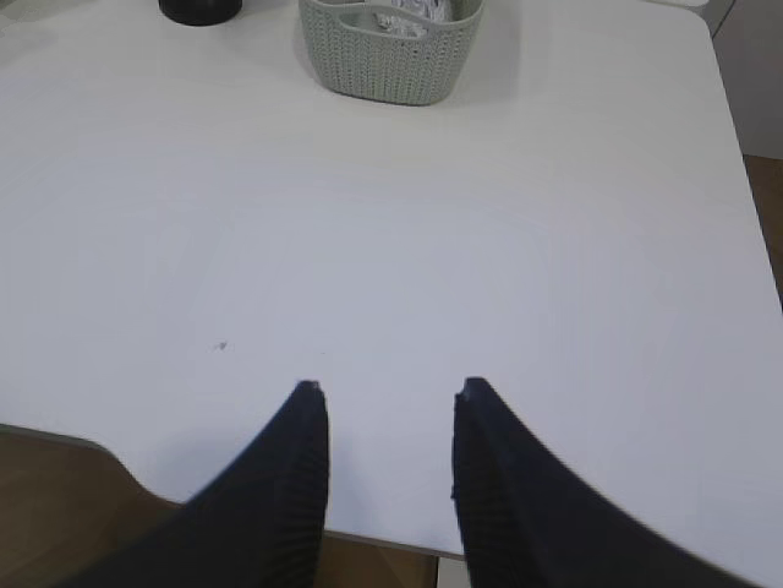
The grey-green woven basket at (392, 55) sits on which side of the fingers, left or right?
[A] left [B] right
B
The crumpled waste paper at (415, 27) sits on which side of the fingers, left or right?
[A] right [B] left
A
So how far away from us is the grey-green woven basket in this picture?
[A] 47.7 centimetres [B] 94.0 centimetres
A
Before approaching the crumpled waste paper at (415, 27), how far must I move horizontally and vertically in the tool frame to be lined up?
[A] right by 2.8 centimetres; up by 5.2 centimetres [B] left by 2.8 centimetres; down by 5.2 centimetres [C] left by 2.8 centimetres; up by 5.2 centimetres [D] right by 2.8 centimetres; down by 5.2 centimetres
A
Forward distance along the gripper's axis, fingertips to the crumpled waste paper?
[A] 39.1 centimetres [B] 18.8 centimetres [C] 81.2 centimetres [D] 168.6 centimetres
A
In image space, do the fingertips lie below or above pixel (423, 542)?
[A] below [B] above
B
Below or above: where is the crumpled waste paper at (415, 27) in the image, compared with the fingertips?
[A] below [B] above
B
